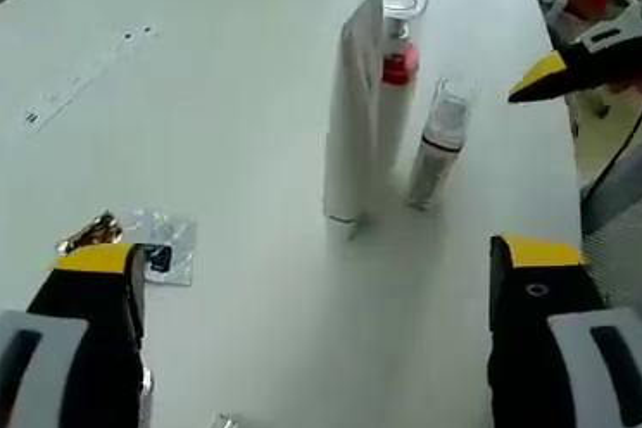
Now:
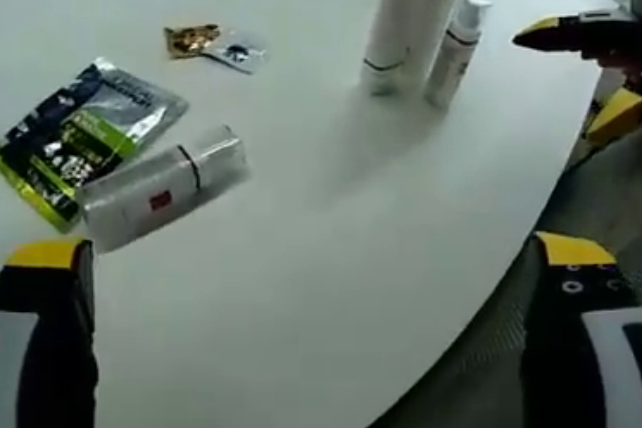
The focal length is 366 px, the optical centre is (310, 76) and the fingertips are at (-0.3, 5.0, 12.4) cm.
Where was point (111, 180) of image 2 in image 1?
out of view
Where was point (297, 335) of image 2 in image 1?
out of view
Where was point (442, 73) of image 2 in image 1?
[428, 186]
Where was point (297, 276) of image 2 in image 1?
out of view
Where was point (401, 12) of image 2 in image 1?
[360, 148]
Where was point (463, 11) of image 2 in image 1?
[442, 113]
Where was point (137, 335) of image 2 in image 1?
out of view
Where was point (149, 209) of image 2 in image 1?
out of view
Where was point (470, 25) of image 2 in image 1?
[453, 126]
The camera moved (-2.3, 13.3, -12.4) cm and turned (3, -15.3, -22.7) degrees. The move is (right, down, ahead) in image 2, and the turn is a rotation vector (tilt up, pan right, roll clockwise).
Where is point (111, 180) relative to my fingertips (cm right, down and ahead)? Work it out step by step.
In image 1: out of view, so can't triangulate
Depth by eye ≈ 20.2 cm
Right of the camera ≈ -12.8 cm
Down from the camera ≈ 6.6 cm
From the fingertips = (right, down, depth) − fingertips = (-12.8, 6.6, 20.2) − (-0.3, 5.0, 12.4) = (-12.5, 1.6, 7.8) cm
Is that point where the fingertips would close? no
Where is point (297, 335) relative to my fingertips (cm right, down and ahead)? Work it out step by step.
In image 1: out of view, so can't triangulate
Depth by eye ≈ 17.1 cm
Right of the camera ≈ -0.8 cm
Down from the camera ≈ 14.8 cm
From the fingertips = (right, down, depth) − fingertips = (-0.8, 14.8, 17.1) − (-0.3, 5.0, 12.4) = (-0.5, 9.8, 4.7) cm
Is that point where the fingertips would close? no
